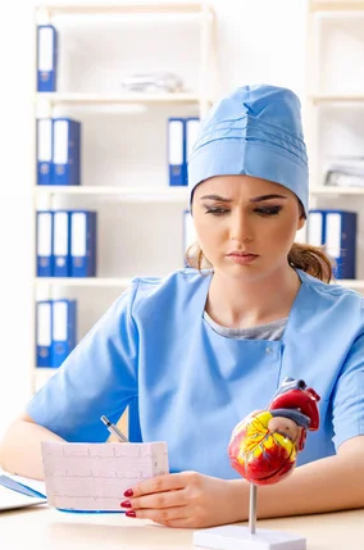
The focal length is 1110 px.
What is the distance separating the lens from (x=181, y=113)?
4.67m

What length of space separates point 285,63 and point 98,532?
11.6 ft

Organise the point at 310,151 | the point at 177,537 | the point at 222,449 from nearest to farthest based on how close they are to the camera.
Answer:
the point at 177,537, the point at 222,449, the point at 310,151

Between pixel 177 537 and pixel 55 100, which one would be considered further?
pixel 55 100

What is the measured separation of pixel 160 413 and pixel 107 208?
3.04 meters

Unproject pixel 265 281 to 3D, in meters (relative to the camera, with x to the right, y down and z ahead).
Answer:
(0.13, 0.01, 1.77)

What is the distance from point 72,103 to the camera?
4654 millimetres

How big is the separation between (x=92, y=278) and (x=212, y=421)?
2820 millimetres

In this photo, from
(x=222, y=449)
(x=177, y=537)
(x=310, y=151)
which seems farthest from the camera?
(x=310, y=151)

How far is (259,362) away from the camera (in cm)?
171

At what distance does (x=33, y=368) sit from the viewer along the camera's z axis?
446 cm

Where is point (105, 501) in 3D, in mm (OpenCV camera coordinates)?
(-94, 281, 1372)

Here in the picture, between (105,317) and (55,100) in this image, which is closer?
(105,317)

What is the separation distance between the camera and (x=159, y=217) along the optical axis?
4.69 meters

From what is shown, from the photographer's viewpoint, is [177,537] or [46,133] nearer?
[177,537]

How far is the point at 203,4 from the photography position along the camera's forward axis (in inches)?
174

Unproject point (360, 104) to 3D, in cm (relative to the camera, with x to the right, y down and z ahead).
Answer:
(73, -70, 457)

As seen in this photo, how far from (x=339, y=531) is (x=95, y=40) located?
367cm

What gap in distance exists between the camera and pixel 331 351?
1.68 m

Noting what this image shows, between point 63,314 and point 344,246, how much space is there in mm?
1151

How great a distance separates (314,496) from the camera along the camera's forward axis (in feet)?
4.76

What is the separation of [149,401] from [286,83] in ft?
10.1

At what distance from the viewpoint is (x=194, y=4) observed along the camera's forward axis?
176 inches
